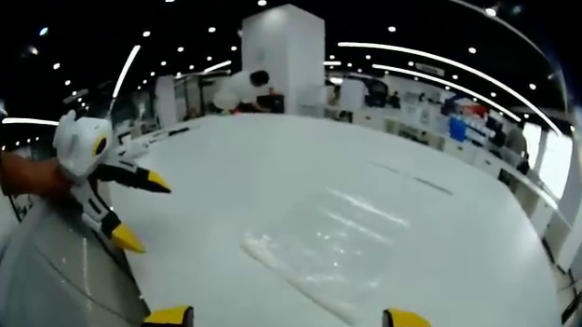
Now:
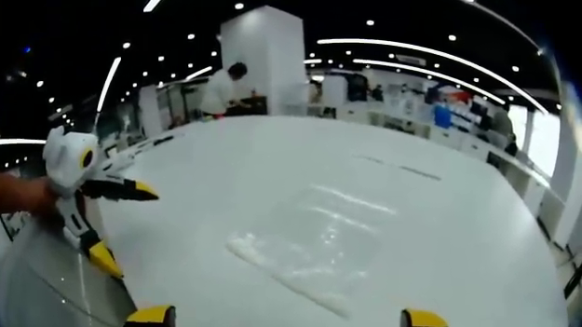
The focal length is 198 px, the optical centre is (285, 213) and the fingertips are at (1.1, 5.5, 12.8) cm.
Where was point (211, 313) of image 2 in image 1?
[223, 312]
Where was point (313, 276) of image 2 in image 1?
[326, 282]
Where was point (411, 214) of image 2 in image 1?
[422, 226]
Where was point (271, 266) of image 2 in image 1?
[284, 270]
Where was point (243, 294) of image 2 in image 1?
[256, 296]
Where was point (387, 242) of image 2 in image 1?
[398, 253]
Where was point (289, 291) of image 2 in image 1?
[301, 295]
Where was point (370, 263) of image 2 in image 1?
[380, 273]
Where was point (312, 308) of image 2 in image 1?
[323, 315]
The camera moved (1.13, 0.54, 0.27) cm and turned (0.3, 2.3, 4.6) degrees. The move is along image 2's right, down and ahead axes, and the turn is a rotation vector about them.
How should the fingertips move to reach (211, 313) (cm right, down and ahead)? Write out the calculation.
In image 1: (223, 312)
Lens distortion: too large to triangulate
Depth by eye ~ 16.8 cm
Right of the camera ~ -7.3 cm
Down from the camera ~ 9.9 cm
Offset = (right, down, depth) - fingertips = (-7.3, 9.9, 16.8) - (1.1, 5.5, 12.8) = (-8.4, 4.4, 4.0) cm
Between the fingers? no
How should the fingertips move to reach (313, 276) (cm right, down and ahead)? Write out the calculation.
In image 1: (326, 282)
Lens distortion: small
With the camera's turn undone = (326, 282) rotated by (-0.3, -2.3, -4.6) degrees = (323, 279)
Disparity in x = 323 - 313 = 10 px
Pixels from centre = 323 - 285 = 38 px
Depth = (focal length * move right - pixels from centre * move ahead) / disparity = (198 * 1.13 - 38 * 0.27) / 10 = (223.74 - 10.26) / 10 = 213.48 / 10 = 21.3 cm
Right of the camera ~ 3.2 cm
Down from the camera ~ 7.1 cm
Offset = (right, down, depth) - fingertips = (3.2, 7.1, 21.3) - (1.1, 5.5, 12.8) = (2.1, 1.6, 8.5) cm
Between the fingers? no
